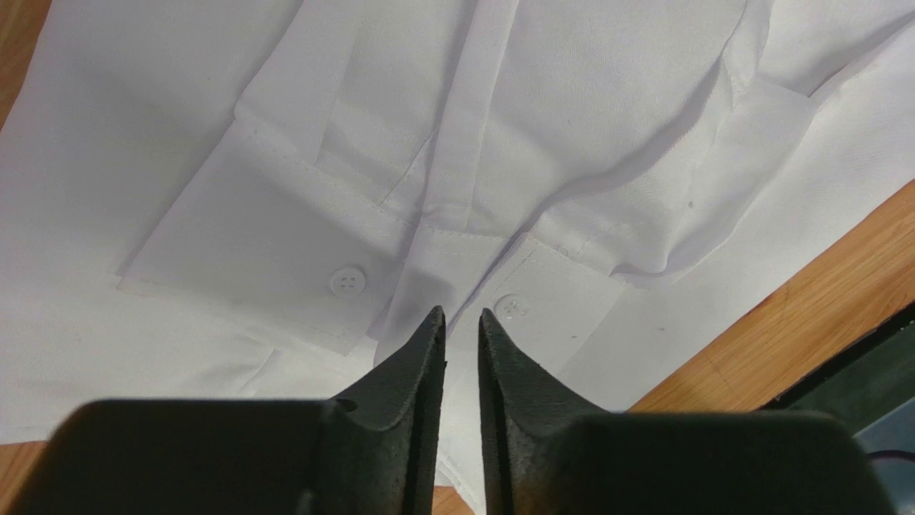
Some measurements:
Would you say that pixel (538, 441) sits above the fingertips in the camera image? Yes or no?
no
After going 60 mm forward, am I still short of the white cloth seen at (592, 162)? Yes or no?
no
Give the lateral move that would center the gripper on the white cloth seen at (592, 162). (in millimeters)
44 to the right
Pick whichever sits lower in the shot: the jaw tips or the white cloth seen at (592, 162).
the jaw tips
